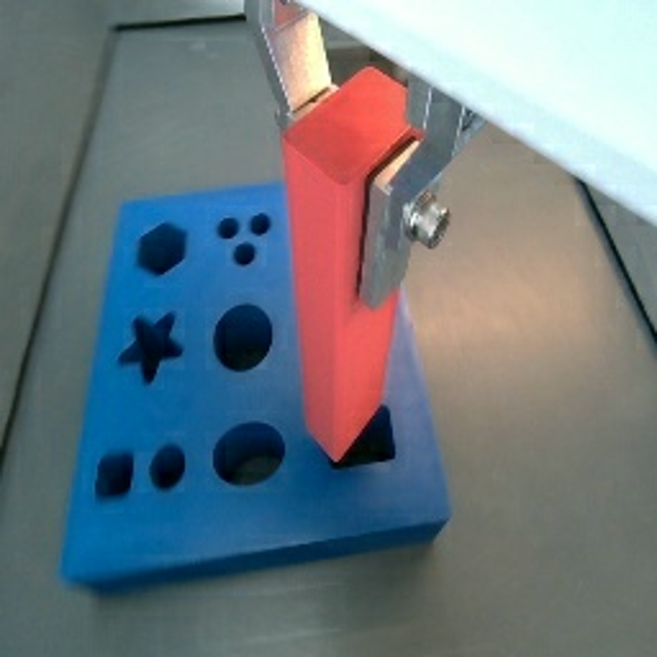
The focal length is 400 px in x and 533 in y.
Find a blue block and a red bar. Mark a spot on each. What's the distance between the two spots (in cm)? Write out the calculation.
Blue block: pixel (196, 393), depth ≈ 27.1 cm
Red bar: pixel (332, 155), depth ≈ 12.0 cm
Offset across the image ≈ 11.3 cm
Depth offset = 27.1 - 12.0 = 15.1 cm
Total distance = √(offset across the image² + depth offset²) = √(11.3² + 15.1²) = 18.9 cm
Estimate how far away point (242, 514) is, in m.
0.24
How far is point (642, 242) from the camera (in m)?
0.36
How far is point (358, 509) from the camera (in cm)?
23.9
